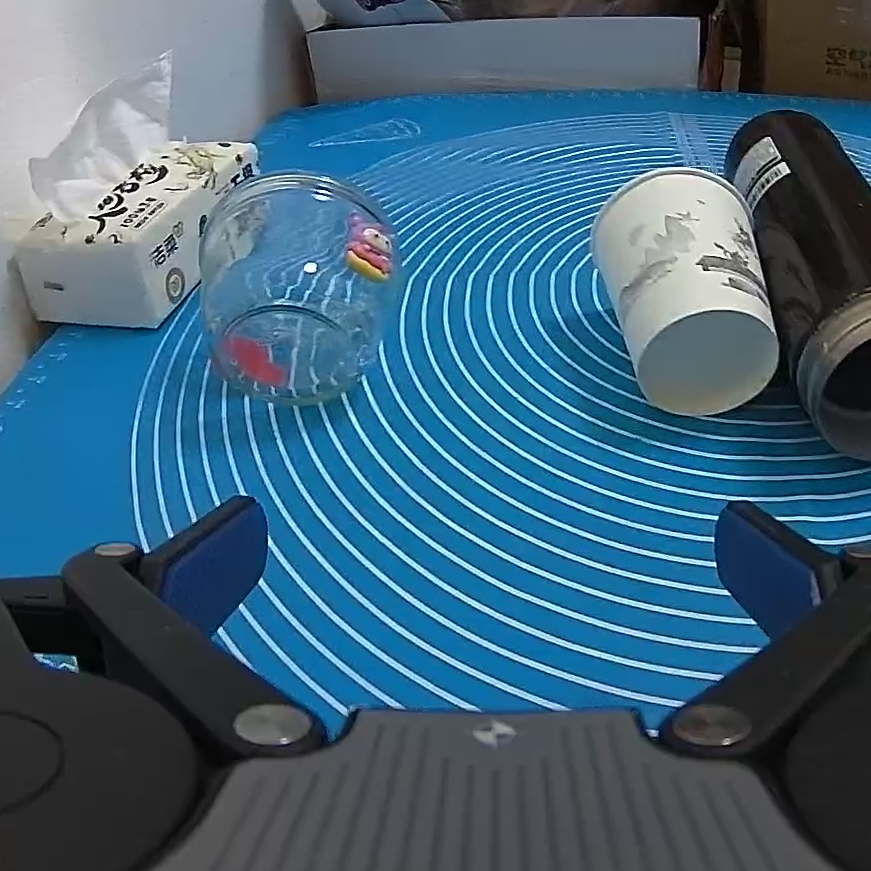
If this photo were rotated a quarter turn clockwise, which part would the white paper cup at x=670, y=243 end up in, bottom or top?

bottom

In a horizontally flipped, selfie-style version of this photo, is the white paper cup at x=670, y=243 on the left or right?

left

